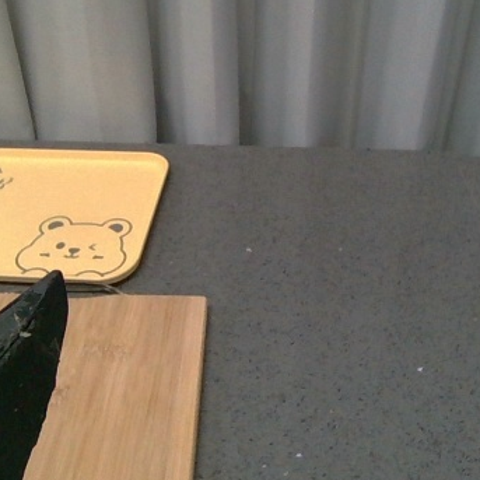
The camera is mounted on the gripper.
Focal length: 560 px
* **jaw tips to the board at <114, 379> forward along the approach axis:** 189 mm.
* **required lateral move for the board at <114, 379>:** Left.
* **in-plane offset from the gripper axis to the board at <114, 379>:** 98 mm left and 264 mm down.
